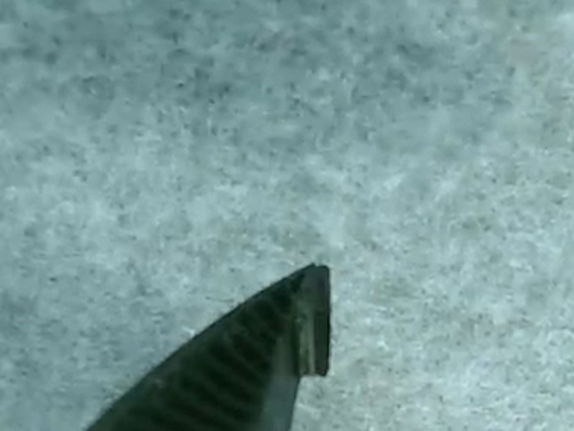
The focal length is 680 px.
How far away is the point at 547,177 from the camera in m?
0.15

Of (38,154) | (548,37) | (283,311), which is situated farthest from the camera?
(38,154)

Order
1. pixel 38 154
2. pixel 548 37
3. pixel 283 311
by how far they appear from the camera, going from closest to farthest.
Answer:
1. pixel 283 311
2. pixel 548 37
3. pixel 38 154

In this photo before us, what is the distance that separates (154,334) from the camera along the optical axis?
0.568 feet

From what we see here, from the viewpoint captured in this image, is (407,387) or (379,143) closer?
(379,143)

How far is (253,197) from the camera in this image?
6.20 inches

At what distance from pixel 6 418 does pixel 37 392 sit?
0.01 m

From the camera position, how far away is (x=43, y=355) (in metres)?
0.18

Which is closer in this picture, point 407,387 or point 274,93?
point 274,93

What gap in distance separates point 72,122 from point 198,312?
5.2 cm

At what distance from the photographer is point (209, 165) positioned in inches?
6.14

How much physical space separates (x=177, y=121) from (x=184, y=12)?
23mm

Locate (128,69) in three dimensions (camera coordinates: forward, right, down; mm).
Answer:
(150, -33, -31)

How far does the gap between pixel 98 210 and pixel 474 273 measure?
0.09 metres

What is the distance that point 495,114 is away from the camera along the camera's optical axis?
0.14 m

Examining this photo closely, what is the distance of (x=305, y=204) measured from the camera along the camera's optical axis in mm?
157

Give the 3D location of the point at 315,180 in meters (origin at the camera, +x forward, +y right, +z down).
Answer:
(0.154, 0.006, -0.008)

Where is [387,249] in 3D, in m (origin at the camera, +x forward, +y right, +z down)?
(0.158, 0.023, 0.008)

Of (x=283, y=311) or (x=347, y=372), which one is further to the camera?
(x=347, y=372)

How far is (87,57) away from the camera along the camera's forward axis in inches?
5.91

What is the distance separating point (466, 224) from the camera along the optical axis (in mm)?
154

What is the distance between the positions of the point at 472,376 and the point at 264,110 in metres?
0.08

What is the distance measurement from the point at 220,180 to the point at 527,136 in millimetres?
69
